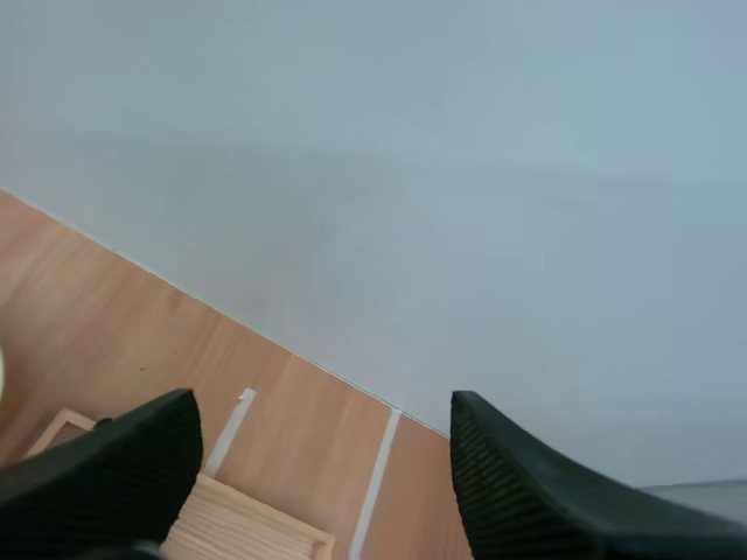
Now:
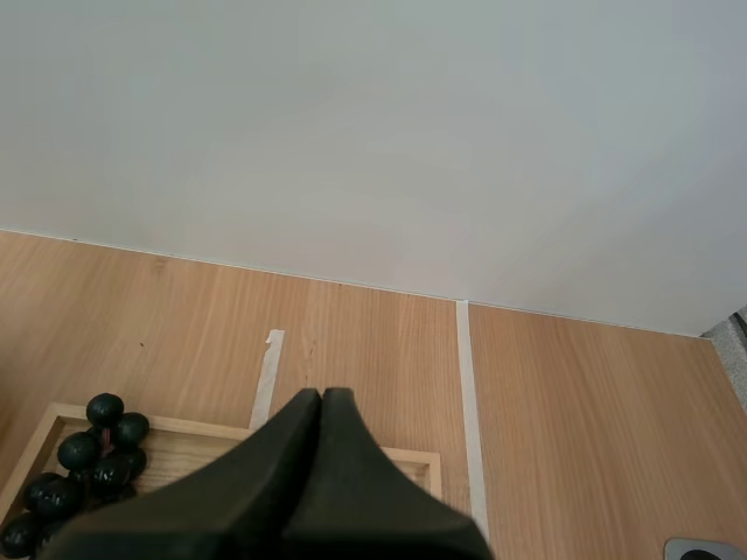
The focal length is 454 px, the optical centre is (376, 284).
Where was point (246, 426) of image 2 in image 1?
[204, 466]
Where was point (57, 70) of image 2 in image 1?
[177, 179]
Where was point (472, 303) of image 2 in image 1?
[403, 414]
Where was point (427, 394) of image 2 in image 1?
[343, 482]
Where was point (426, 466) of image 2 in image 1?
[322, 543]
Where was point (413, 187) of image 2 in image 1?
[397, 343]
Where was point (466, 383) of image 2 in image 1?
[374, 481]
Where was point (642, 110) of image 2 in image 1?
[566, 377]
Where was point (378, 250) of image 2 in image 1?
[352, 360]
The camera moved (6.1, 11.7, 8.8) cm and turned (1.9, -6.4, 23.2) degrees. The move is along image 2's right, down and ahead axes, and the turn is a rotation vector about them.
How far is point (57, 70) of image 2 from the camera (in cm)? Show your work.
In image 1: (177, 179)
Lens distortion: small
With the camera's turn undone = (177, 179) rotated by (-1.9, 6.4, -23.2) degrees = (214, 271)
Shift in y = 271 - 70 = 201 px
Pixels from centre = 271 - 284 = -13 px
Depth = (focal length * move down - pixels from centre * move ahead) / shift = (454 * 11.7 - (-13) * 8.8) / 201 = (5311.8 - (-114.4)) / 201 = 5426.2 / 201 = 27.0 cm
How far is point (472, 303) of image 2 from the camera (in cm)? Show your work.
In image 1: (403, 414)
Lens distortion: small
With the camera's turn undone = (403, 414) rotated by (-1.9, 6.4, -23.2) degrees = (507, 401)
Shift in y = 401 - 303 = 98 px
Pixels from centre = 401 - 284 = 117 px
Depth = (focal length * move down - pixels from centre * move ahead) / shift = (454 * 11.7 - 117 * 8.8) / 98 = (5311.8 - 1029.6) / 98 = 4282.2 / 98 = 43.7 cm
